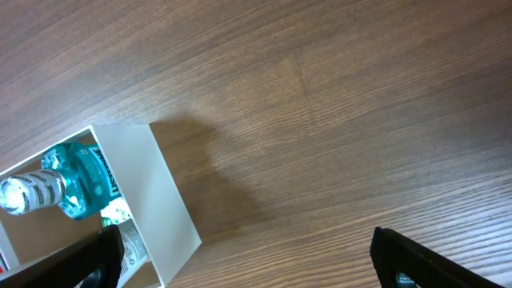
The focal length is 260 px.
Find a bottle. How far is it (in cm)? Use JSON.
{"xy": [74, 184], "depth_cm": 23.4}
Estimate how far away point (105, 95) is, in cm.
37.6
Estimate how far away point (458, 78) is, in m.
0.29
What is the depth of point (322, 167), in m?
0.33
